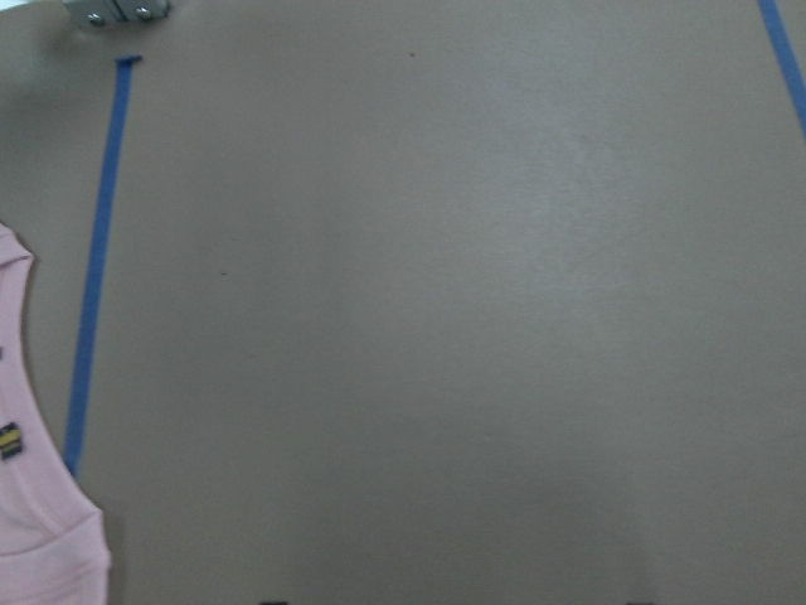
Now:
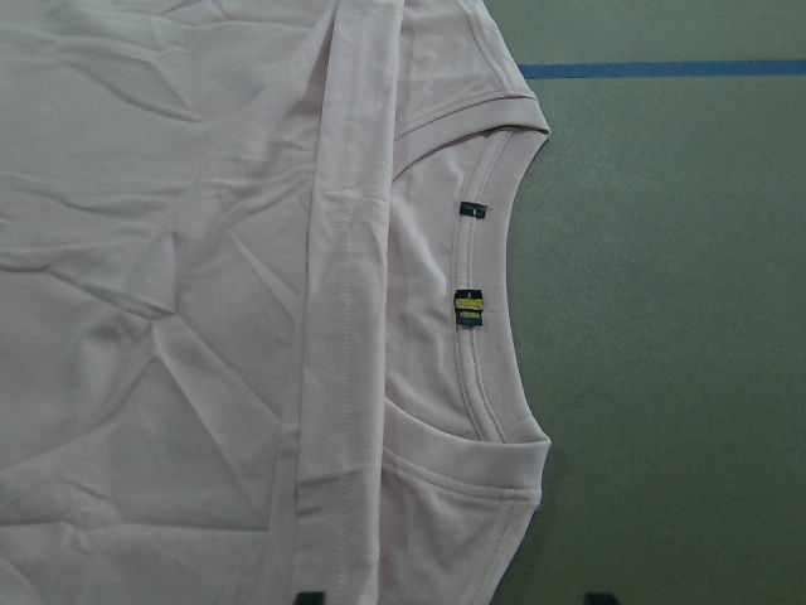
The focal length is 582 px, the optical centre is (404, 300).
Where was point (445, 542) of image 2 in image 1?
out of view
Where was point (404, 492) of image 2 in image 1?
out of view
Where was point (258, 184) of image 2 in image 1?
out of view
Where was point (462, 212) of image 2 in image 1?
out of view
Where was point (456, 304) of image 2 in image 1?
out of view
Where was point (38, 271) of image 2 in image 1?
out of view
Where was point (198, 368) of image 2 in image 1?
out of view
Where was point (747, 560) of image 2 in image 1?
out of view
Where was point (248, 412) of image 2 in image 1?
out of view
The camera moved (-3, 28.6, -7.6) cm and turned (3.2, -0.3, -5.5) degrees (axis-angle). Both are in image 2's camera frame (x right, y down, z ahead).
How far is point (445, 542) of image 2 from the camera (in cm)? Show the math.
In image 1: out of view, so can't triangulate
Depth by eye: about 21.3 cm
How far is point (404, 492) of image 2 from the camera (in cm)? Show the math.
In image 1: out of view, so can't triangulate
Depth by eye: about 22.1 cm
